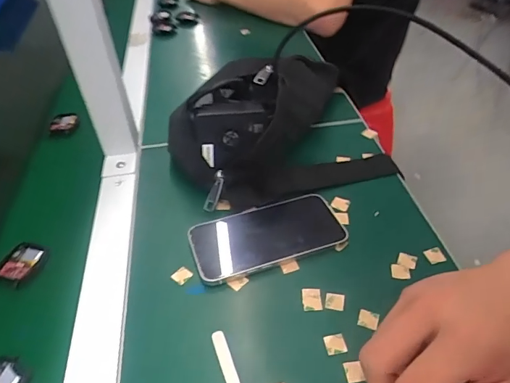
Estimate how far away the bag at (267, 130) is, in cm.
49.9
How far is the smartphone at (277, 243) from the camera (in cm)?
40.4
